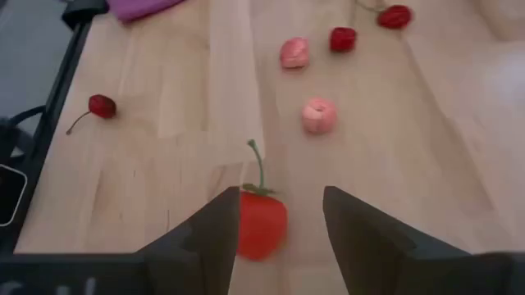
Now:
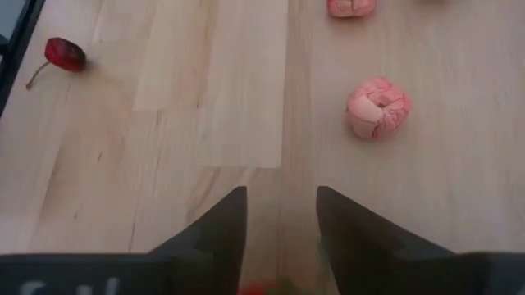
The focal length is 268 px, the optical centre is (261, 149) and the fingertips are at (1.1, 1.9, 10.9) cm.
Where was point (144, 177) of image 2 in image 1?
[171, 181]
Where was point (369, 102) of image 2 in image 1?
[312, 109]
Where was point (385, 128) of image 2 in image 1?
[324, 123]
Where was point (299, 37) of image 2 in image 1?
[265, 81]
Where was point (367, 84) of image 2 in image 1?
[310, 101]
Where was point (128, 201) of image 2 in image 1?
[161, 200]
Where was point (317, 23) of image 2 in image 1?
[275, 72]
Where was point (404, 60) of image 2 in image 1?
[330, 88]
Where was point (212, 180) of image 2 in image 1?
[221, 175]
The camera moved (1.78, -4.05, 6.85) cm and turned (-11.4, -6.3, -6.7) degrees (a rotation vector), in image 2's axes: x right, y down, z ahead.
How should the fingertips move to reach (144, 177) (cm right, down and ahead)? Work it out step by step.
In image 1: (171, 181)
Lens distortion: small
With the camera's turn undone = (171, 181) rotated by (11.4, 6.3, 6.7) degrees = (203, 119)
Shift in x = 203 - 144 = 59 px
Pixels from centre = 203 - 261 = -58 px
Depth = (focal length × move right - pixels from centre × move ahead) / shift = (268 × 1.78 - (-58) × 6.85) / 59 = (477.04 - (-397.3)) / 59 = 874.34 / 59 = 14.8 cm
Right of the camera = (x - centre x) × depth / focal length = (144 - 261) × 14.8 / 268 = -6.5 cm
Down from the camera = (y - centre y) × depth / focal length = (177 - 149) × 14.8 / 268 = 1.5 cm
From the fingertips = (right, down, depth) - fingertips = (-6.5, 1.5, 14.8) - (1.1, 1.9, 10.9) = (-7.6, -0.4, 3.9) cm
Between the fingers? no
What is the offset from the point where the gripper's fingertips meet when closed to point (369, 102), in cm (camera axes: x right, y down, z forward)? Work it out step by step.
In image 1: (312, 109)
Lens distortion: small
With the camera's turn undone = (312, 109) rotated by (11.4, 6.3, 6.7) degrees = (355, 59)
Shift in y = 59 - 102 = -43 px
Pixels from centre = 59 - 149 = -90 px
Depth = (focal length × move down - pixels from centre × move ahead) / shift = (268 × (-4.05) - (-90) × 6.85) / (-43) = (-1085.4 - (-616.5)) / (-43) = -468.9 / (-43) = 10.9 cm
Right of the camera = (x - centre x) × depth / focal length = (369 - 261) × 10.9 / 268 = 4.4 cm
Down from the camera = (y - centre y) × depth / focal length = (102 - 149) × 10.9 / 268 = -1.9 cm
From the fingertips = (right, down, depth) - fingertips = (4.4, -1.9, 10.9) - (1.1, 1.9, 10.9) = (3.3, -3.8, 0.0) cm
Between the fingers? no
